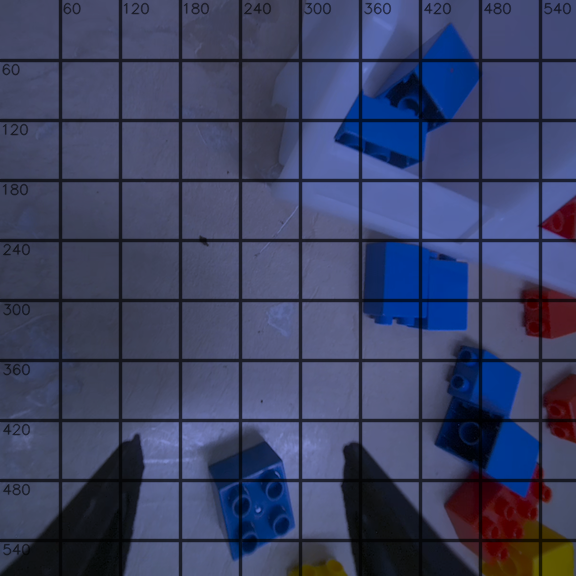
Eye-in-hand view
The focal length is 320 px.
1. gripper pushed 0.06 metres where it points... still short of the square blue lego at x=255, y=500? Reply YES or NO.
NO
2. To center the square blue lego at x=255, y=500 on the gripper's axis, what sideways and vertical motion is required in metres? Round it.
right 0.01 metres; down 0.06 metres
